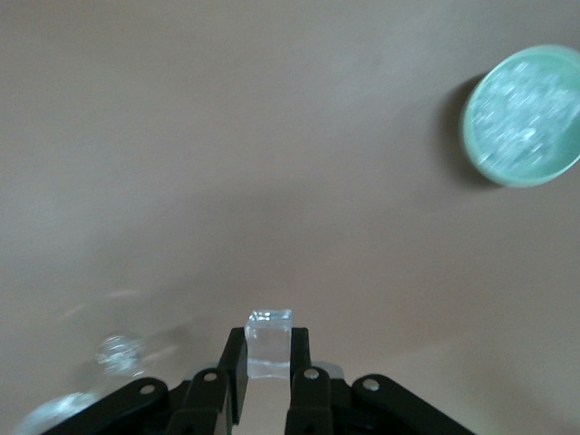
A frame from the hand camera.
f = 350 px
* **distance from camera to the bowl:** 37 cm.
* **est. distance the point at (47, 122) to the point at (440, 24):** 48 cm.
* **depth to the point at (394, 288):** 46 cm.
